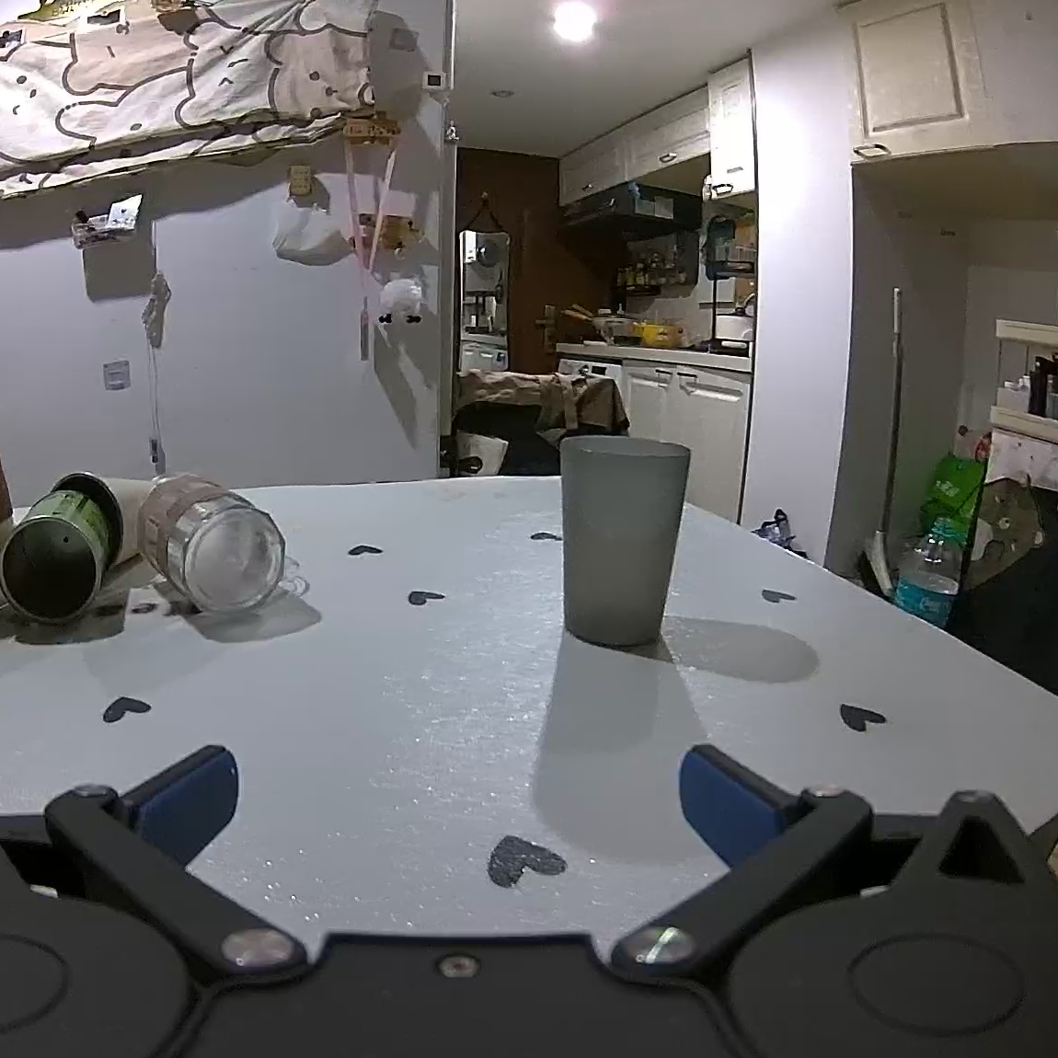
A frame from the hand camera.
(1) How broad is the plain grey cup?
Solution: 6.5 cm
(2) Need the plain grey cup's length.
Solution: 12.5 cm
